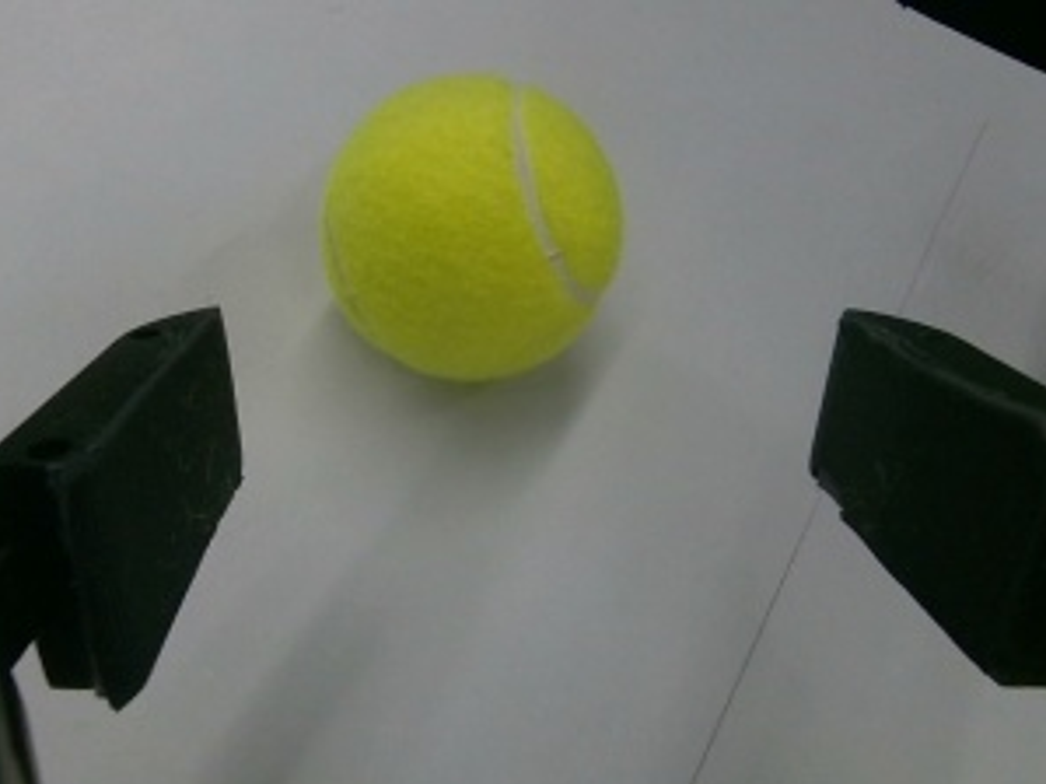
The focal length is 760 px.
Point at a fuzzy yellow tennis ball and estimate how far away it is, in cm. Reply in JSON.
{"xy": [470, 197], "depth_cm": 14.3}
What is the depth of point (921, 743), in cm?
16.3
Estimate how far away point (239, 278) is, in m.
0.196
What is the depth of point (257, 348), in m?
0.186
